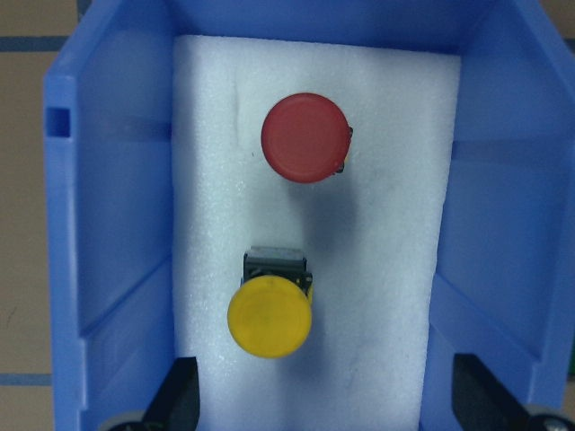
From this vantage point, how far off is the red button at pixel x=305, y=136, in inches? About 6.9 in.
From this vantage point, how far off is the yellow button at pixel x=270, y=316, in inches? About 7.7 in.
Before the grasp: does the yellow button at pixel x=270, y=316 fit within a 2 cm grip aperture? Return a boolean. False
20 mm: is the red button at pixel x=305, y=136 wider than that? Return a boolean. True
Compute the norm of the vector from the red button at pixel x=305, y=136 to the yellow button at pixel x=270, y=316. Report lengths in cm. About 8.4 cm.
